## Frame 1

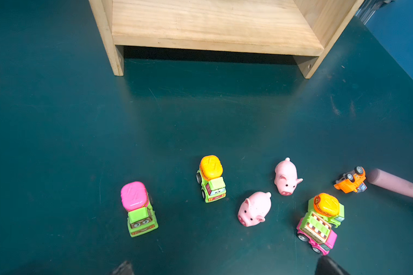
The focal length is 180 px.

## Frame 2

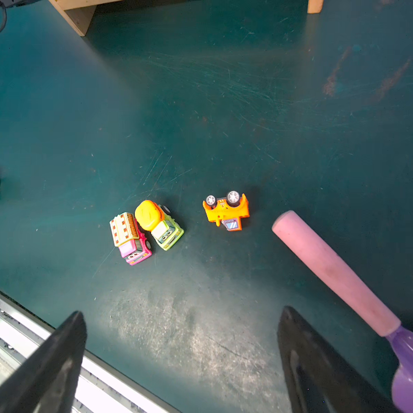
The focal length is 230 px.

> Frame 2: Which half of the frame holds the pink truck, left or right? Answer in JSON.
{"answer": "left"}
